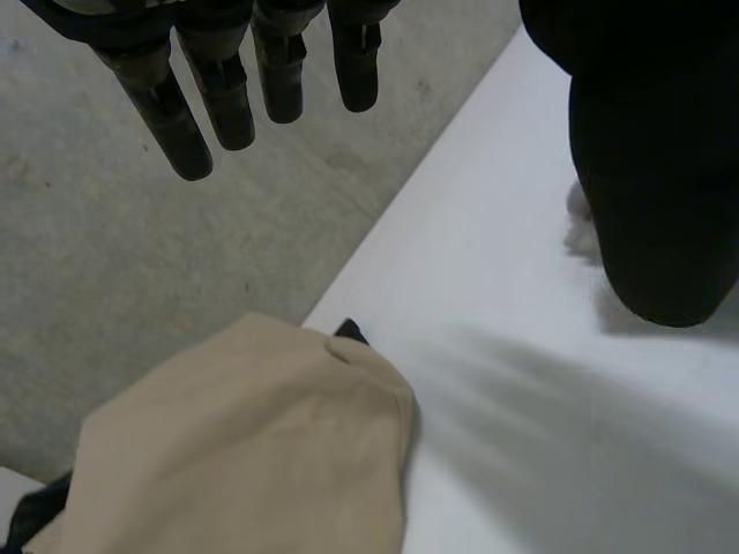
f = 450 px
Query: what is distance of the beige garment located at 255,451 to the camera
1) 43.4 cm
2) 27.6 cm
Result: 2
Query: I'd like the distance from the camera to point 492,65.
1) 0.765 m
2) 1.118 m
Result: 1
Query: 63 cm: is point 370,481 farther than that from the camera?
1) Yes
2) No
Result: 2
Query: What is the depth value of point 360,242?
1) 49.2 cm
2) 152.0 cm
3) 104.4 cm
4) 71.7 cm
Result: 4
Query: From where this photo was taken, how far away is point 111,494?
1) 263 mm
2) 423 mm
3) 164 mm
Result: 1
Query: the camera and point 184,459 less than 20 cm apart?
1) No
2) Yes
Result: 1
